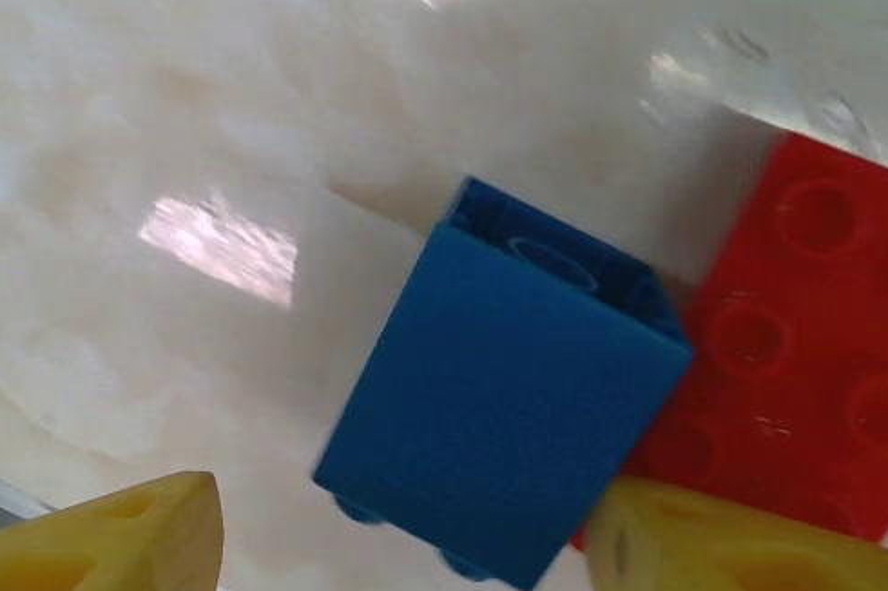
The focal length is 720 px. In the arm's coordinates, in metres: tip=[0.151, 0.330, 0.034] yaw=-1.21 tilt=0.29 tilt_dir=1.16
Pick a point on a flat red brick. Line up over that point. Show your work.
Flat red brick: at (838, 339)
Spot straight below the gripper: (407, 507)
Error right in the picture ≈ 0.051 m
Error up in the picture ≈ 0.025 m
Picture right, in the arm's axes = (cos(yaw), sin(yaw)) = (cos(-1.21), sin(-1.21)) = (0.353, -0.936)
Picture up, in the arm's axes = (-sin(yaw), cos(yaw)) = (0.936, 0.353)
Move = error right × picture right + error up × picture up = 0.051 × (0.353, -0.936) + 0.025 × (0.936, 0.353) = (0.041, -0.039) m
Goal = tip + move = (0.151, 0.330) + (0.041, -0.039) = (0.192, 0.291) m
Distance to move = √(0.041² + (-0.039)²) = 0.057 m
Lined up before moving (within 0.02 m)? 0.057 ≥ 0.02, so no
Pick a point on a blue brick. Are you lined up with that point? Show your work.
Blue brick: at (502, 385)
Spot straight below the gripper: (407, 507)
Error right in the picture ≈ 0.012 m
Error up in the picture ≈ 0.022 m
Picture right, in the arm's axes = (cos(yaw), sin(yaw)) = (cos(-1.21), sin(-1.21)) = (0.353, -0.936)
Picture up, in the arm's axes = (-sin(yaw), cos(yaw)) = (0.936, 0.353)
Move = error right × picture right + error up × picture up = 0.012 × (0.353, -0.936) + 0.022 × (0.936, 0.353) = (0.025, -0.003) m
Goal = tip + move = (0.151, 0.330) + (0.025, -0.003) = (0.176, 0.327) m
Distance to move = √(0.025² + (-0.003)²) = 0.025 m
Lined up (within 0.02 m)? 0.025 ≥ 0.02, so no
